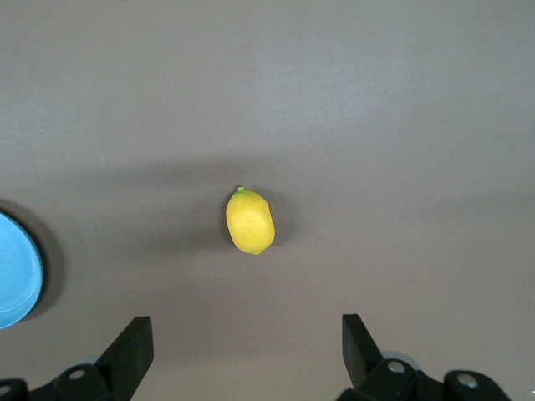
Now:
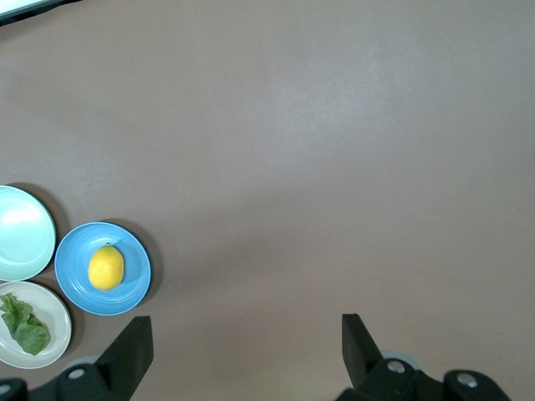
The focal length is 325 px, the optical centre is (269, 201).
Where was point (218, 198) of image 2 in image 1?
[150, 200]
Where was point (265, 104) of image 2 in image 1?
[237, 82]
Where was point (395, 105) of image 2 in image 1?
[413, 122]
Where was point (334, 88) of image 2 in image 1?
[337, 81]
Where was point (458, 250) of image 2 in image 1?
[446, 318]
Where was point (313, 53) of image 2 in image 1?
[317, 23]
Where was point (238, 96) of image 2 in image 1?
[200, 63]
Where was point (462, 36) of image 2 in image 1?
[523, 46]
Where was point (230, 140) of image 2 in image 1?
[178, 124]
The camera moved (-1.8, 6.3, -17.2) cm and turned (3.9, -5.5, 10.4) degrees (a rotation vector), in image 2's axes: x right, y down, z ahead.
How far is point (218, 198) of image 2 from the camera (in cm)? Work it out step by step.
In image 1: (150, 200)
Lens distortion: small
Corrected for the turn = (150, 200) rotated by (-3.9, 5.5, -10.4) degrees = (187, 240)
Parallax in y = 240 - 198 = 42 px
Pixels from centre = 240 - 201 = 39 px
Depth = (focal length · move down - pixels from centre · move ahead) / parallax = (325 · 6.3 - 39 · (-17.2)) / 42 = (2047.5 - (-670.8)) / 42 = 2718.3 / 42 = 64.7 cm
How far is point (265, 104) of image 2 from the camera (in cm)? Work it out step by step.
In image 1: (237, 82)
Lens distortion: small
Corrected for the turn = (237, 82) rotated by (-3.9, 5.5, -10.4) degrees = (250, 112)
Parallax in x = 250 - 265 = -15 px
Pixels from centre = 250 - 269 = -19 px
Depth = (focal length · move right - pixels from centre · move ahead) / parallax = (325 · (-1.8) - (-19) · (-17.2)) / (-15) = (-585 - 326.8) / (-15) = -911.8 / (-15) = 60.8 cm
